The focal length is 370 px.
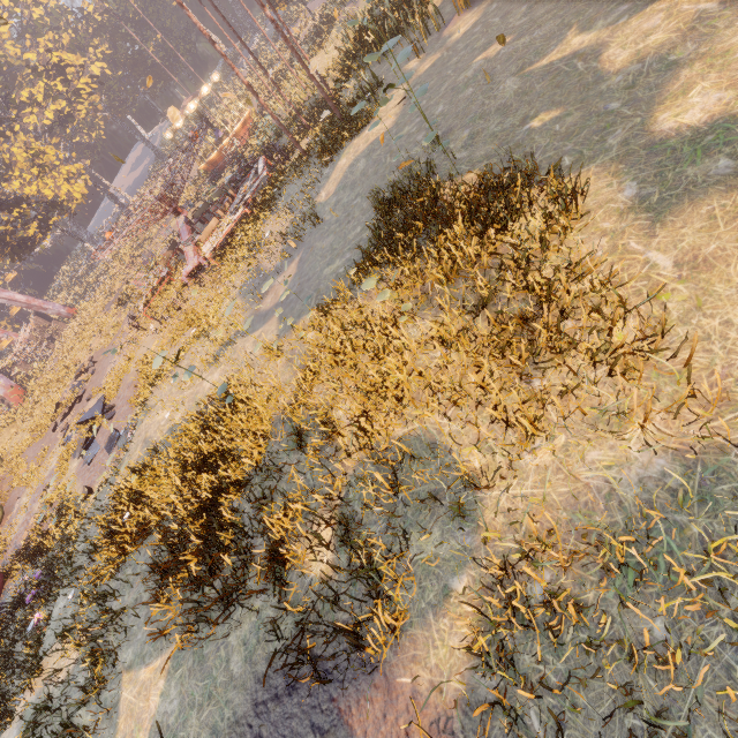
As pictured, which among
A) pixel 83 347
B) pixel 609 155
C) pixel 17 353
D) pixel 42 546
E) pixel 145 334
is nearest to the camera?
pixel 609 155

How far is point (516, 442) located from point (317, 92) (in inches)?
1099

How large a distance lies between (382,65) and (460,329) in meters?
16.6

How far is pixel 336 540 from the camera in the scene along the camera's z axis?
5.15 metres

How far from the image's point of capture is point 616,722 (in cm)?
280

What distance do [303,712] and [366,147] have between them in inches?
550

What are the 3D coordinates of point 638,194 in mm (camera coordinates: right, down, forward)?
(3503, -2273, 4801)

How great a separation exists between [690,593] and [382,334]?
4.71 meters

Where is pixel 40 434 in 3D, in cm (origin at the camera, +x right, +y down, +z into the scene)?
(-2288, 454, 2573)

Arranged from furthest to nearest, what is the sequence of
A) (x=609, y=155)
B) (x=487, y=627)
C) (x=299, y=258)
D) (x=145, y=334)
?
(x=145, y=334), (x=299, y=258), (x=609, y=155), (x=487, y=627)

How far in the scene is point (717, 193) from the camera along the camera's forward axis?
417 cm

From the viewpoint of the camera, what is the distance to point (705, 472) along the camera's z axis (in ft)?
10.3

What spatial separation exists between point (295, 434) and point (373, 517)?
2.12 metres

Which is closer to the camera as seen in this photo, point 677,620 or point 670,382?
point 677,620

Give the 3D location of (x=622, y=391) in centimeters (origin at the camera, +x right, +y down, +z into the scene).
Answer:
(262, 23, 382)

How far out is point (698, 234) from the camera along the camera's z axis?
4078 mm

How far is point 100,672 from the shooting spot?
648 cm

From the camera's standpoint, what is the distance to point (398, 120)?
38.3 ft

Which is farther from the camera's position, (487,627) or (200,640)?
(200,640)

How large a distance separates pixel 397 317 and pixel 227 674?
5.72 metres

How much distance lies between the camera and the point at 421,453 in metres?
4.97

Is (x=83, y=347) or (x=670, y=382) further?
(x=83, y=347)

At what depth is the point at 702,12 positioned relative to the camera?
5.71 metres
